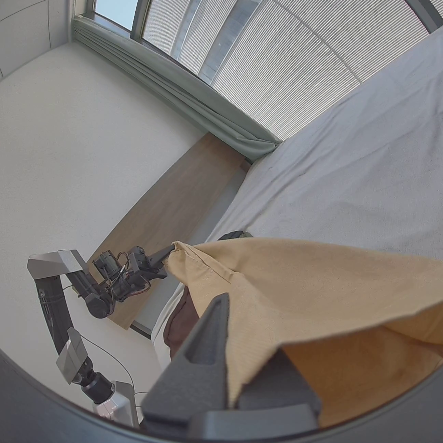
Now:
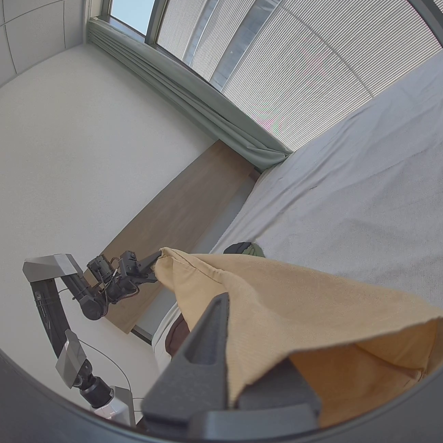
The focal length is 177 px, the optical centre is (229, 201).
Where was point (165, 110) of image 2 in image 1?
[153, 104]
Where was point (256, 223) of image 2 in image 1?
[248, 213]
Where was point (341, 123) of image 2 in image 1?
[329, 110]
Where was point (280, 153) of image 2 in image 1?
[270, 143]
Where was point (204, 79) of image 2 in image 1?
[192, 72]
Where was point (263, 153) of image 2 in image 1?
[253, 144]
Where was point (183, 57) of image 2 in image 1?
[171, 51]
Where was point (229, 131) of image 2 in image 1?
[218, 123]
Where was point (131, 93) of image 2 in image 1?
[118, 89]
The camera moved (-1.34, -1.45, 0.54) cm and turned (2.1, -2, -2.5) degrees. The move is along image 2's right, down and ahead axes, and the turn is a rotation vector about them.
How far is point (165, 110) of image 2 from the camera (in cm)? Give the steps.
Match in image 1: (153, 104)
Lens distortion: too large to triangulate
Depth ≈ 138.3 cm
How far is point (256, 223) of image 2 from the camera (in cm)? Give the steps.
Match in image 1: (248, 213)
Lens distortion: small
Corrected for the turn = (248, 213) rotated by (-2.1, 2, 2.5) degrees = (254, 221)
Parallax in x = 254 - 256 = -2 px, too small to triangulate
Depth ≈ 80.1 cm
